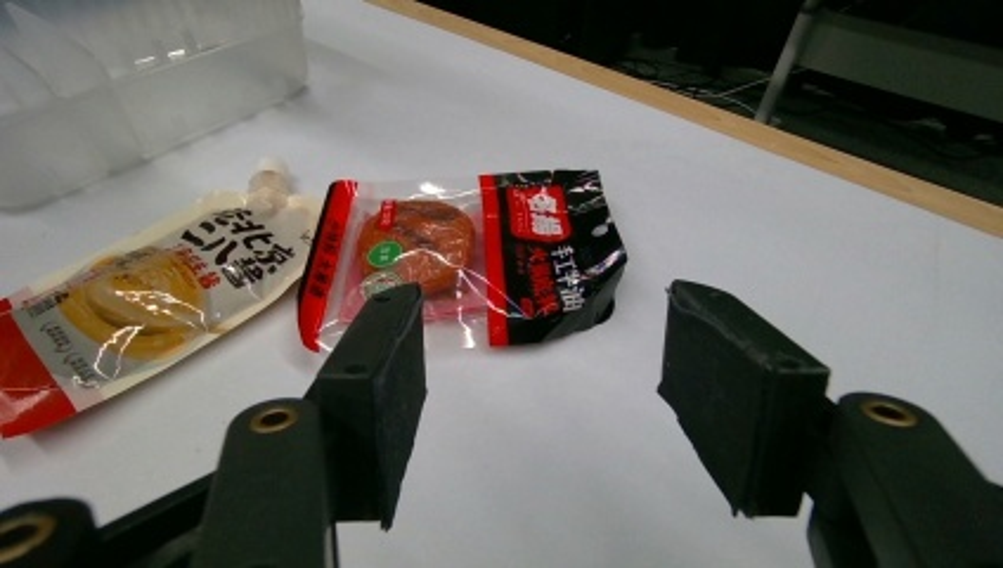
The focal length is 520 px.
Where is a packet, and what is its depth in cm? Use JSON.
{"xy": [502, 240], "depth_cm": 25.6}
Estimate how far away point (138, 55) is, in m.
0.397
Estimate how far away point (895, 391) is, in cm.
22.3
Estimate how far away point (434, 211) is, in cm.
26.5
